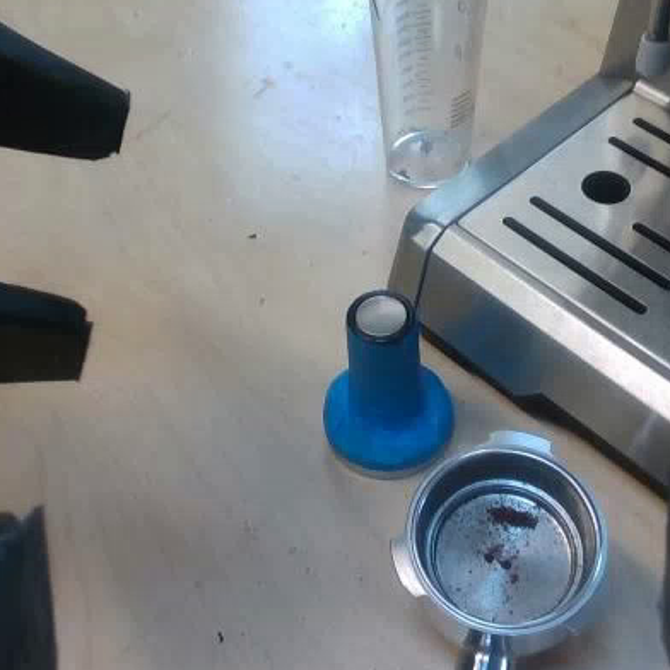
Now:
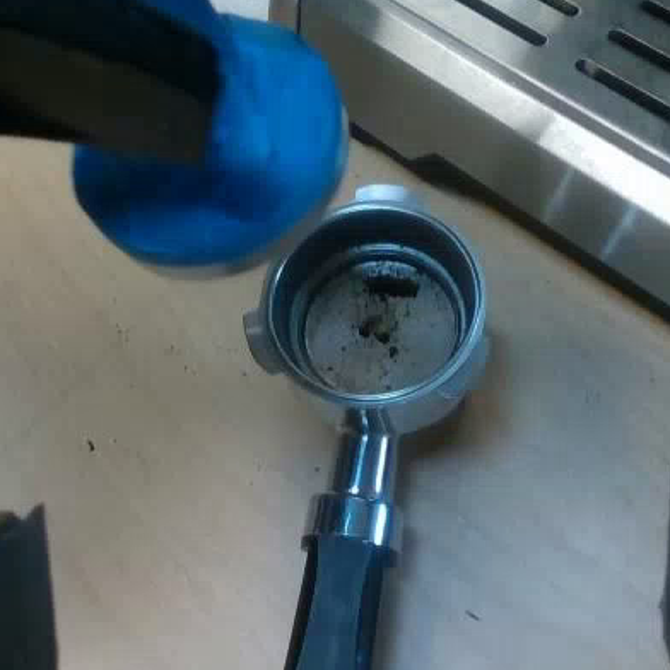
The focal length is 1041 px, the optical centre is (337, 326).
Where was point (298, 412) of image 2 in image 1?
[410, 620]
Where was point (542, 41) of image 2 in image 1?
[644, 310]
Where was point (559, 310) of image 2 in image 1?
[648, 543]
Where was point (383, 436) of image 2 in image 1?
[503, 657]
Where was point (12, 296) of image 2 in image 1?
[151, 488]
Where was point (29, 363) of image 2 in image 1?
[166, 553]
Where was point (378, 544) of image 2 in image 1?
out of view
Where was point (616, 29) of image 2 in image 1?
out of view
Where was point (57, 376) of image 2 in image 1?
[190, 568]
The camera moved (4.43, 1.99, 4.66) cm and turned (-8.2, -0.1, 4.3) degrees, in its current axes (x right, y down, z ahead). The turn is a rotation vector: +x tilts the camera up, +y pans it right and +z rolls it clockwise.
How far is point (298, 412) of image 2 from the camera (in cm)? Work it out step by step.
Match in image 1: (410, 620)
Lens distortion: small
Corrected for the turn = (410, 620) rotated by (8.2, 0.1, -4.3) degrees = (425, 458)
Disparity in x = 425 − 298 = 127 px
Pixels from centre = 425 − 337 = 88 px
Depth = (focal length × move right − pixels from centre × move ahead) / disparity = (1041 × 4.43 − 88 × 4.66) / 127 = (4611.63 − 410.08) / 127 = 4201.55 / 127 = 33.1 cm
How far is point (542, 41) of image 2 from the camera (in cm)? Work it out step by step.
Match in image 1: (644, 310)
Lens distortion: small
Corrected for the turn = (644, 310) rotated by (8.2, 0.1, -4.3) degrees = (643, 136)
Disparity in x = 643 − 542 = 101 px
Pixels from centre = 643 − 337 = 306 px
Depth = (focal length × move right − pixels from centre × move ahead) / disparity = (1041 × 4.43 − 306 × 4.66) / 101 = (4611.63 − 1425.96) / 101 = 3185.67 / 101 = 31.5 cm
